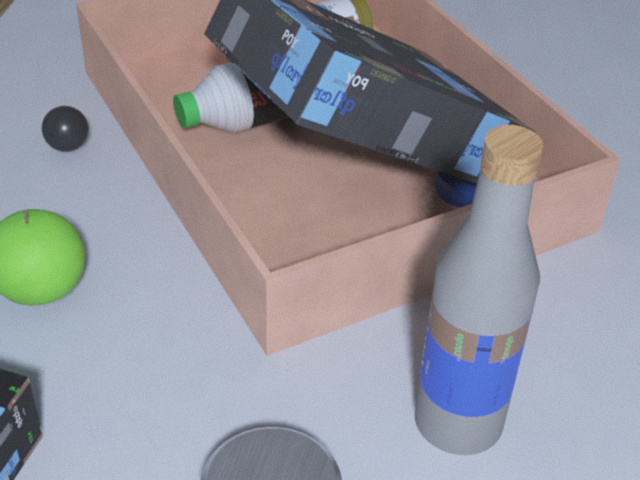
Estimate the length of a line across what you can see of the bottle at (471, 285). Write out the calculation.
Actual size ≈ 5.8 cm
Endpoints: (435, 277), (534, 301)
Apparent size = √((534 − 435)² + (301 − 277)²) = 102 px
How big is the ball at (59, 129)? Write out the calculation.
Actual size ≈ 3.9 cm
Endpoints: (41, 129), (88, 129)
Apparent size = 88 − 41 = 47 px
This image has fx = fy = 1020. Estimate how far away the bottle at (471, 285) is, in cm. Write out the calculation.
Distance from the camera = focal length × actual size ÷ apparent size = 1020 × 5.8 ÷ 102 = 58.0 cm
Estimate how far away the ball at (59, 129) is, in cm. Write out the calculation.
Distance from the camera = focal length × actual size ÷ apparent size = 1020 × 3.9 ÷ 47 = 84.6 cm
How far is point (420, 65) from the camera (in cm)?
81.3
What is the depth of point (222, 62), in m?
0.990
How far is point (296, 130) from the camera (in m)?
0.912
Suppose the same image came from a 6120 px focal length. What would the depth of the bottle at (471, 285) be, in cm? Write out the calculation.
Distance from the camera = focal length × actual size ÷ apparent size = 6120 × 5.8 ÷ 102 = 348.0 cm
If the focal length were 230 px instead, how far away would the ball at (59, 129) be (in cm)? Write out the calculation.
Distance from the camera = focal length × actual size ÷ apparent size = 230 × 3.9 ÷ 47 = 19.1 cm
